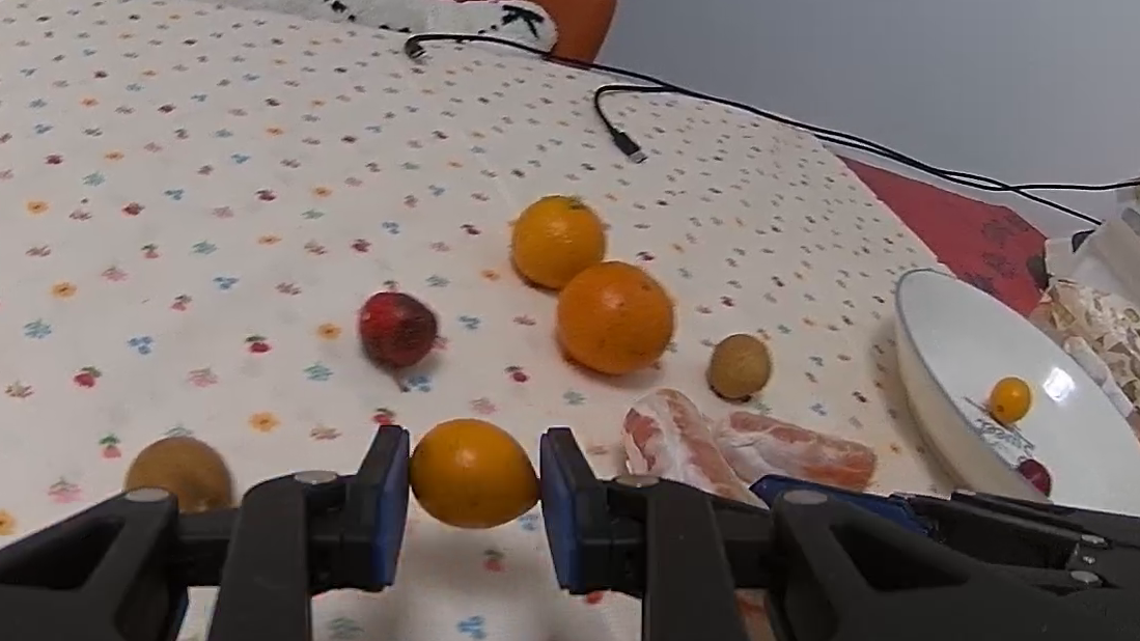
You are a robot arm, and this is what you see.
With the gripper opened to 7 cm, will the small orange fruit seen at 616,316 fit between the fingers? Yes or no? Answer: yes
How far away does the brown round fruit seen at 743,368 sit from the point where this was shot? Answer: About 29.0 cm.
